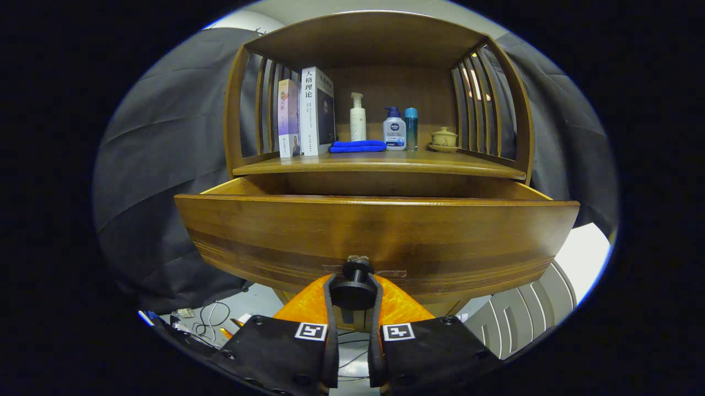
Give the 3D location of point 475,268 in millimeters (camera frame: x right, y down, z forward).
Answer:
(121, 74, 146)

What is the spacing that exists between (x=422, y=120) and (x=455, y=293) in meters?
0.549

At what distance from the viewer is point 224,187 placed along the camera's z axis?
24.6 centimetres

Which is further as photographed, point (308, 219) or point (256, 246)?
point (256, 246)

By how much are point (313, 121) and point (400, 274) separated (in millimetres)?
382

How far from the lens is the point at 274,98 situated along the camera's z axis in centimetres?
38.4

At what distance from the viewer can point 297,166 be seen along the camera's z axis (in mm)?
268

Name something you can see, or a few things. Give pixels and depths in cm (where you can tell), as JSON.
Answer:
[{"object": "small lidded cup", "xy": [444, 137], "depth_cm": 40.7}, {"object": "wooden cabinet", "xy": [380, 159]}, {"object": "blue cloth", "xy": [358, 146], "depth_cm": 41.0}, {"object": "drawer", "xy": [380, 231], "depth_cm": 13.6}]

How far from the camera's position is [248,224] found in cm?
14.9

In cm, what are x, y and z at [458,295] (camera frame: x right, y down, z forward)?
(11.7, 12.0, 16.1)

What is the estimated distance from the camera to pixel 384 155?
342 millimetres

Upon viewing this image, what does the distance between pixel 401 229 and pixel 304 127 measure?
35.7 centimetres

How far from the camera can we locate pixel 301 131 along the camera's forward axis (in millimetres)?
418

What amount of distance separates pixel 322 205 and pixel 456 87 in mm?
609

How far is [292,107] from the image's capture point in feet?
1.192

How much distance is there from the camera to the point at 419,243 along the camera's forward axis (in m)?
0.138

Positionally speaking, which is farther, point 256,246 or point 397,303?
point 256,246

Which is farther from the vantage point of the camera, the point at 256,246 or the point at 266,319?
the point at 256,246
